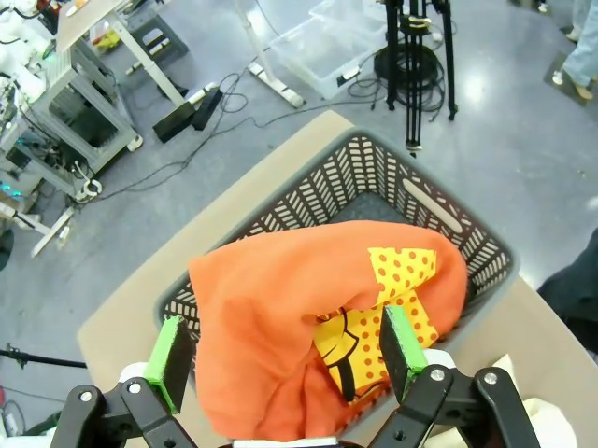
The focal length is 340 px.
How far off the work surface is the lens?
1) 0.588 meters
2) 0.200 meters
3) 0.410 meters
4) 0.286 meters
3
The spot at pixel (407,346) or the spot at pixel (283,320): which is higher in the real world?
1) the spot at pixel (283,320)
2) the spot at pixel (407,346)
2
